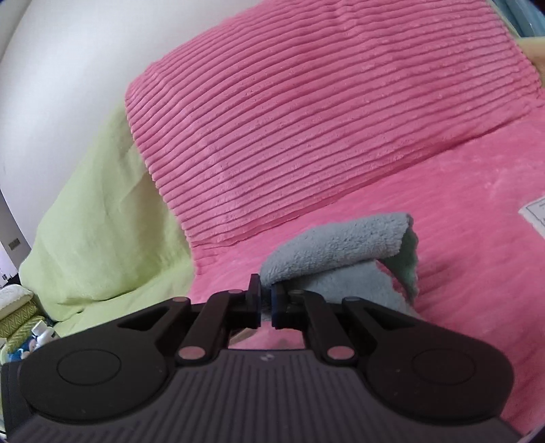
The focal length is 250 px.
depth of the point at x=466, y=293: 14.8 centimeters
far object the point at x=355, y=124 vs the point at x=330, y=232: the point at x=355, y=124
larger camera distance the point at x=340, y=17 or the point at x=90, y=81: the point at x=90, y=81
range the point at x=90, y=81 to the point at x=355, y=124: 79.5 centimeters
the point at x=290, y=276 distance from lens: 12.3 centimeters
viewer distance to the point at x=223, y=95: 40.9 centimeters
